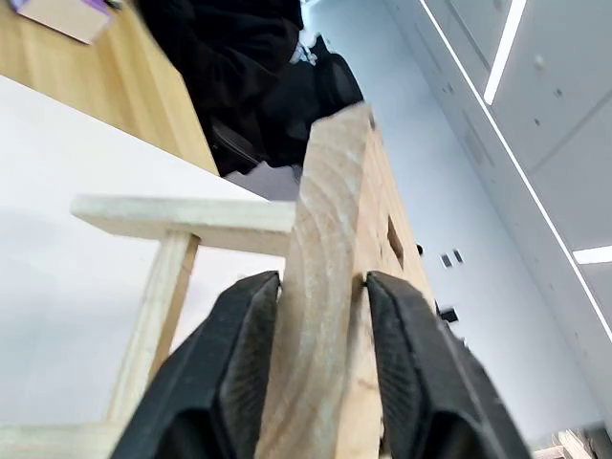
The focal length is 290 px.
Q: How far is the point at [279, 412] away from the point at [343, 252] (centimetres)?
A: About 5.1 centimetres.
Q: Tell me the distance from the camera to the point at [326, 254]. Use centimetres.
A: Looks like 9.9 centimetres.
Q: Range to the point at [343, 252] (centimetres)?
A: The depth is 9.7 centimetres.
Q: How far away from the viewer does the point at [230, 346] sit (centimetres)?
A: It's roughly 6.2 centimetres from the lens.
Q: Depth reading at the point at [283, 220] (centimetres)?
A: About 12.6 centimetres.
